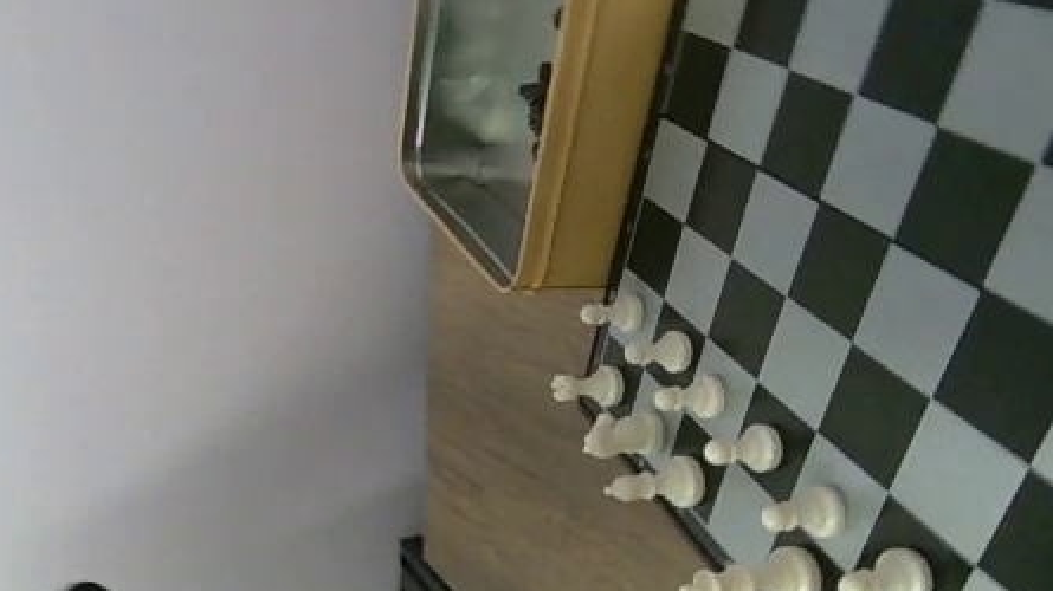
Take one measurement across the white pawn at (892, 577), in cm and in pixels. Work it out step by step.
Real span: about 2.4 cm
Edge pixels: (843, 577), (931, 577)
Span in pixels = 931 - 843 = 88 px
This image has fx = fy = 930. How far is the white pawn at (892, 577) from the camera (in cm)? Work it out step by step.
Distance = focal length * real span / span in pixels = 930 * 2.4 / 88 = 25.4 cm
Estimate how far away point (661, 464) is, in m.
0.369
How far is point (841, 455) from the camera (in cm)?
27.8
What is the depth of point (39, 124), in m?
0.632
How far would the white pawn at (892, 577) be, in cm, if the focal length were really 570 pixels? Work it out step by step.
Distance = focal length * real span / span in pixels = 570 * 2.4 / 88 = 15.5 cm
